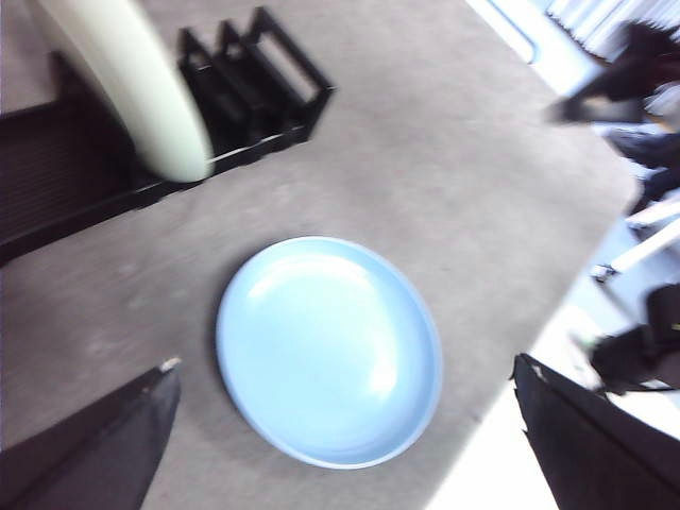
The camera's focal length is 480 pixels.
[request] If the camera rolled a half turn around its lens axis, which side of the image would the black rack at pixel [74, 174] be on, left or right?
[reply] right
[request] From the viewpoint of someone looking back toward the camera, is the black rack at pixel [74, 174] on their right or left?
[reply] right
